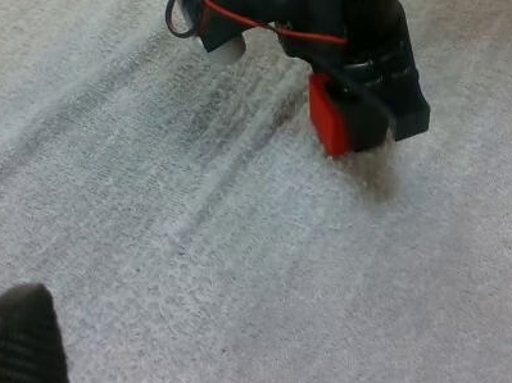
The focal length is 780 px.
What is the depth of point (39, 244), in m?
0.479
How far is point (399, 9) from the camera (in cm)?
41.9
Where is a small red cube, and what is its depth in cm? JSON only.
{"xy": [338, 119], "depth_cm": 46.6}
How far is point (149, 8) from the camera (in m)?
0.615
